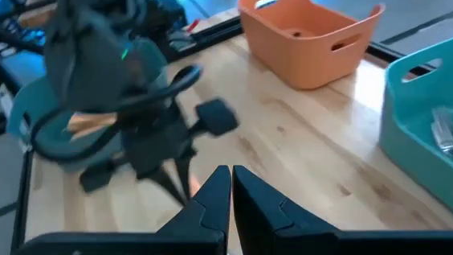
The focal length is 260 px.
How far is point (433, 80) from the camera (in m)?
0.367
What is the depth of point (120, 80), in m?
0.198
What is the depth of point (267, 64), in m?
0.581
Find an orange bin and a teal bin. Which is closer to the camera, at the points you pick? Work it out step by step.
Orange bin: at (307, 40), depth ≈ 41.4 cm
Teal bin: at (439, 88), depth ≈ 37.6 cm
Comparison: 37.6 < 41.4
Closer: teal bin
